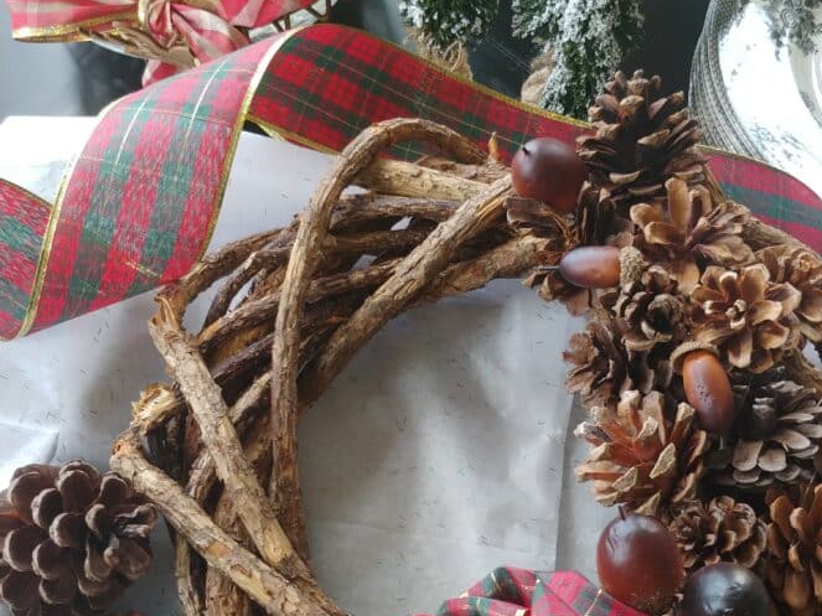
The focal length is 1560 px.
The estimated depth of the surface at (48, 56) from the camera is 103.2 cm.
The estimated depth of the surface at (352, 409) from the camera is 74.6 cm.
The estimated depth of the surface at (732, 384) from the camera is 60.3 cm.
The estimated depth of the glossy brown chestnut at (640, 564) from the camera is 55.5 cm.
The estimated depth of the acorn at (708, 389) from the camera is 59.0 cm.
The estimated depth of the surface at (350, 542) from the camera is 71.3 cm.
